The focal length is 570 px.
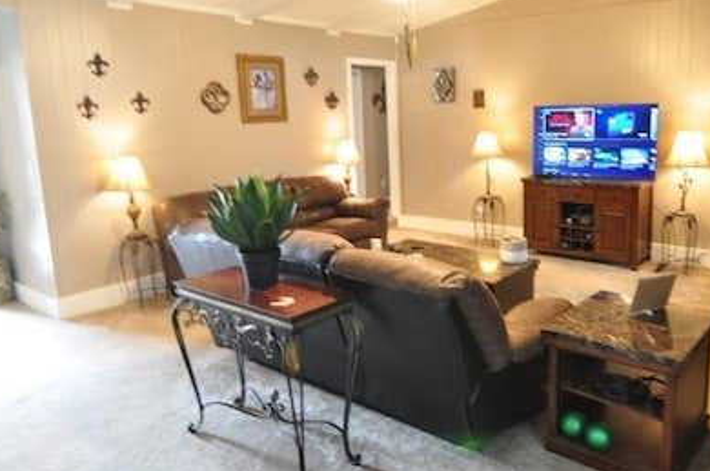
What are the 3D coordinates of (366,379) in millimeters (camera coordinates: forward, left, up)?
(2904, -77, -716)

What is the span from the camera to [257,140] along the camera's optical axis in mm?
6010

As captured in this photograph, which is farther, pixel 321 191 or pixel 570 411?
pixel 321 191

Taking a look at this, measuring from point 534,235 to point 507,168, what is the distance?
102 cm

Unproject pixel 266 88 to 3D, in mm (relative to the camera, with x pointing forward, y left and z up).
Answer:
(5992, 870, 1526)

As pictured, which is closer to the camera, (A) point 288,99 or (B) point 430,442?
(B) point 430,442

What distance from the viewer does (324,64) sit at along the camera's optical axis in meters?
6.47

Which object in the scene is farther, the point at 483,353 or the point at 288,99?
the point at 288,99

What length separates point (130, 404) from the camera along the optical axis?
3356mm

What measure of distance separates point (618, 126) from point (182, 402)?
14.5ft

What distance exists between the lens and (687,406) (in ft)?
7.52

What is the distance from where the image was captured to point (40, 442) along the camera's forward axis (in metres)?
3.07

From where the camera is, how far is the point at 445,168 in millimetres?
6986

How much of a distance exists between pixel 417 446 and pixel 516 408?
1.66ft

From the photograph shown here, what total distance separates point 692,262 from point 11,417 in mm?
5444

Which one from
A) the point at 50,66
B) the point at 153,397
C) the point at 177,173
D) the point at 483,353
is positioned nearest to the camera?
the point at 483,353

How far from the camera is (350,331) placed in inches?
103

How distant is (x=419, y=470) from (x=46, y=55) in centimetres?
407

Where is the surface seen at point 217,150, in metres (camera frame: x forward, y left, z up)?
(5.71, 1.28, 0.83)

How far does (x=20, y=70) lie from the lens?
457 centimetres

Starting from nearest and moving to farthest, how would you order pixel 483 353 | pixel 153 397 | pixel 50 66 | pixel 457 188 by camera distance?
pixel 483 353
pixel 153 397
pixel 50 66
pixel 457 188

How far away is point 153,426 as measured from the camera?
3099 millimetres

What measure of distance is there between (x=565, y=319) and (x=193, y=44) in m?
4.31
